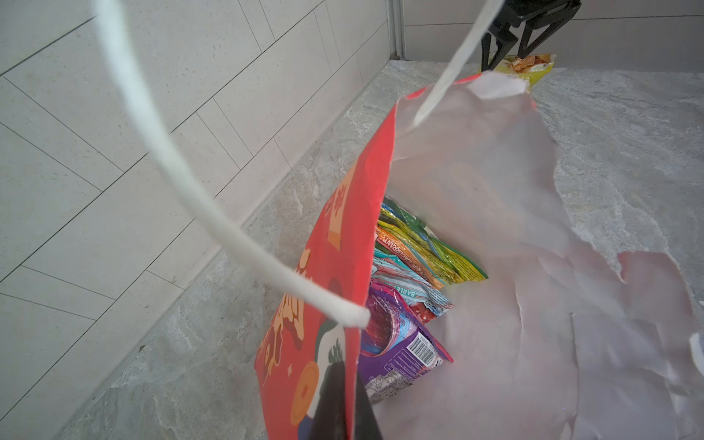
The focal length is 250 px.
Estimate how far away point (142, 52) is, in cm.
33.6
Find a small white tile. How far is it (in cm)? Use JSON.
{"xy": [64, 388], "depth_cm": 39.2}
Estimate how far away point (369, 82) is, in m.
0.69
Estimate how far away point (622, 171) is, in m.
0.35
